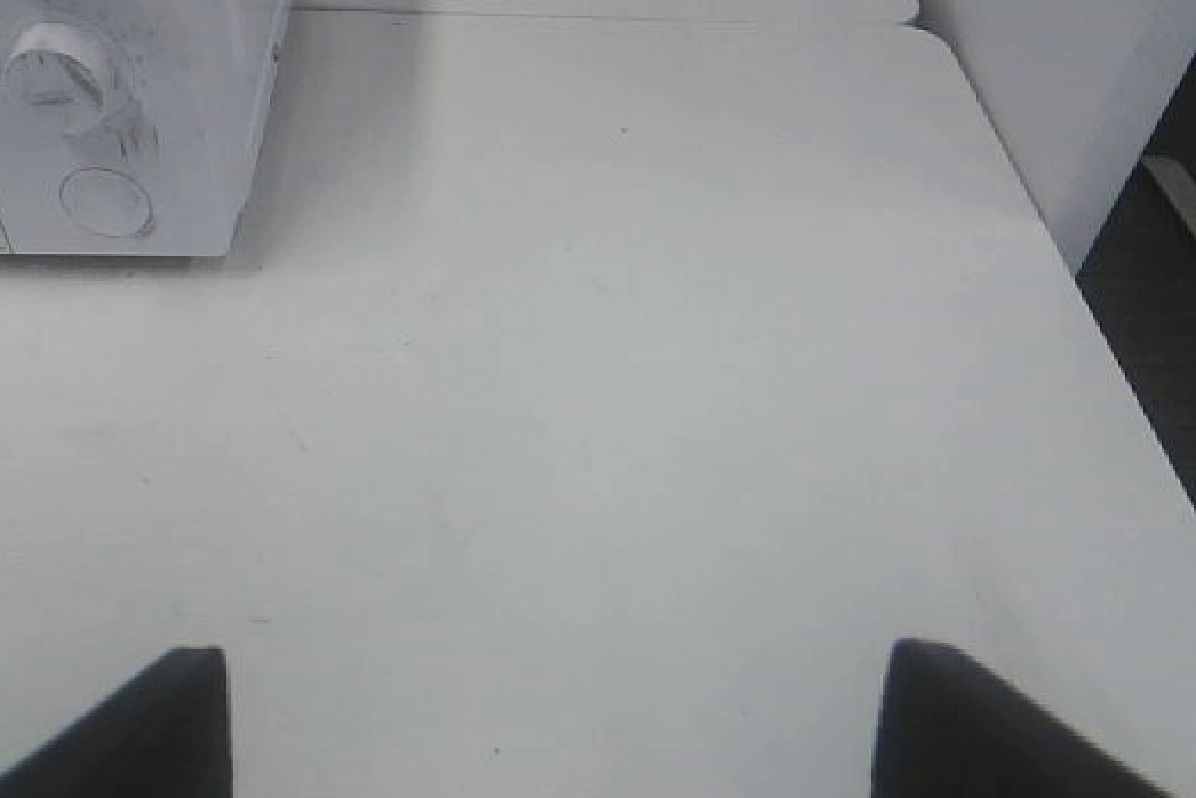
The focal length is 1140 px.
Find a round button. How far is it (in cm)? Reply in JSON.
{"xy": [106, 200], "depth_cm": 48.0}
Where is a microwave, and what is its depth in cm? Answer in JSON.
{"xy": [44, 90], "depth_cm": 42.3}
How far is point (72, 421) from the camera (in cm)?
46.1
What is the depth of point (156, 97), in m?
0.45
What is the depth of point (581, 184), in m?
0.58
